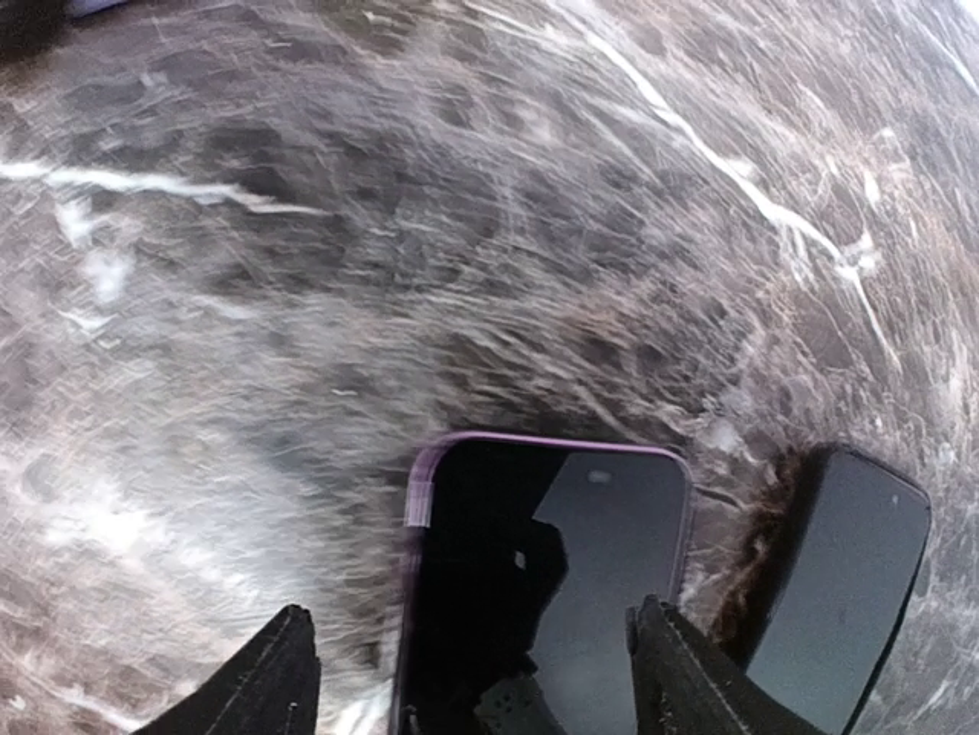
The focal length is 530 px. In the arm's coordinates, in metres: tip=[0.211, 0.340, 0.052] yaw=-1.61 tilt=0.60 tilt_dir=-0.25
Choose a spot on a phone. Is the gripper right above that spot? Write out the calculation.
Phone: at (545, 536)
Going straight down, the gripper lands at: (462, 599)
Error right in the image ≈ 0.019 m
Error up in the image ≈ 0.016 m
Image right, in the arm's axes = (cos(yaw), sin(yaw)) = (cos(-1.61), sin(-1.61)) = (-0.039, -0.999)
Image up, in the arm's axes = (-sin(yaw), cos(yaw)) = (0.999, -0.039)
Move = error right × image right + error up × image up = 0.019 × (-0.039, -0.999) + 0.016 × (0.999, -0.039) = (0.015, -0.020) m
Target = tip + move = (0.211, 0.340) + (0.015, -0.020) = (0.226, 0.320) m
Distance to move = √(0.015² + (-0.020)²) = 0.025 m
Lined up (within 0.02 m)? 0.025 ≥ 0.02, so no
